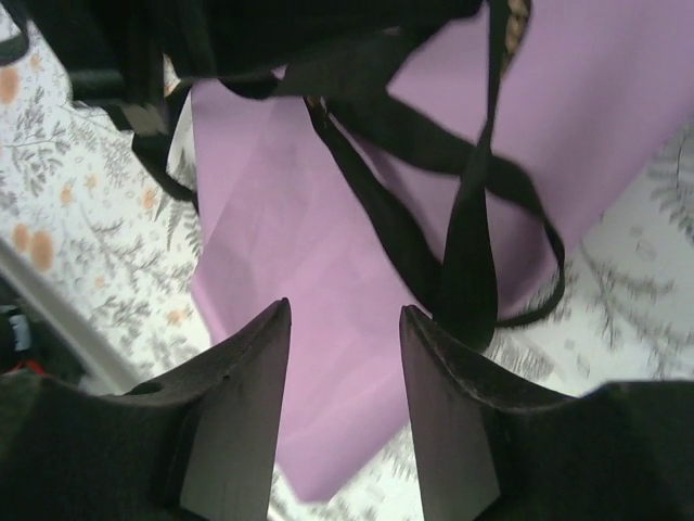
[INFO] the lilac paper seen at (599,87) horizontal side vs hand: right
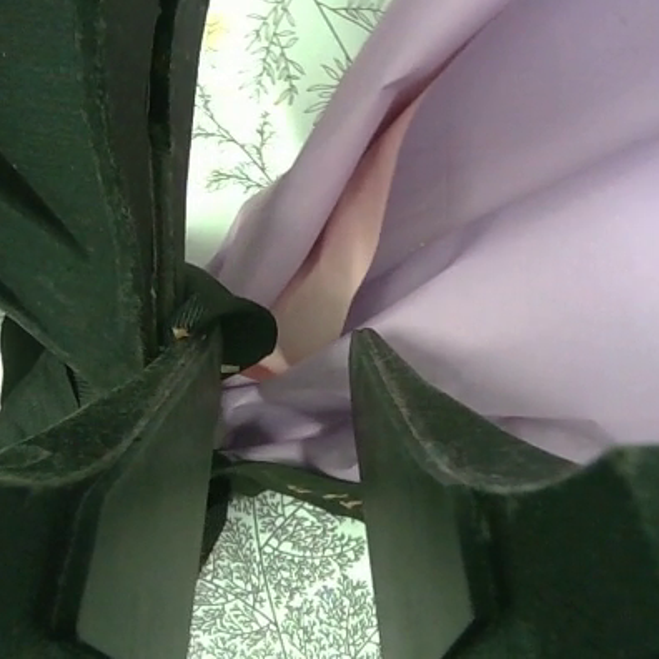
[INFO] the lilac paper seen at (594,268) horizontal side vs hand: right
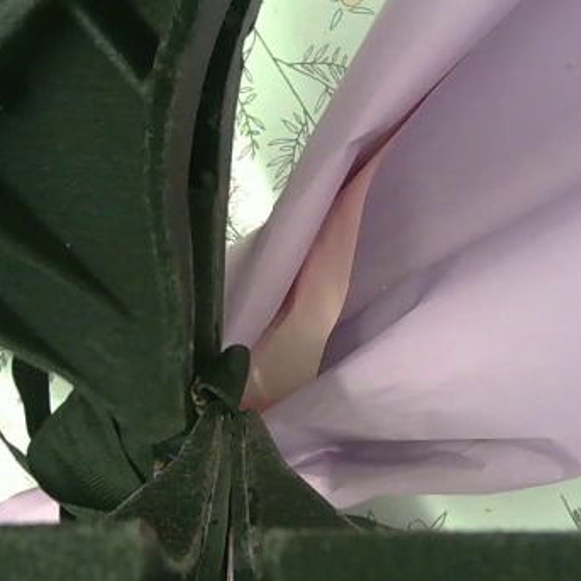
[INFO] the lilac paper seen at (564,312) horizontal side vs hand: right
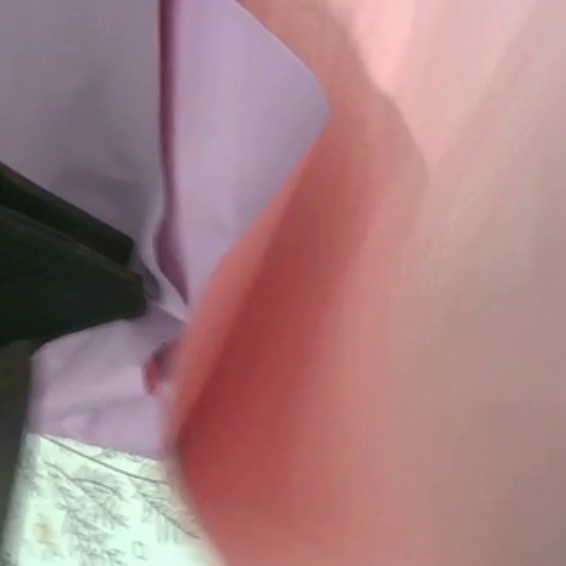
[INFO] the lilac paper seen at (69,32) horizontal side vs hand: left
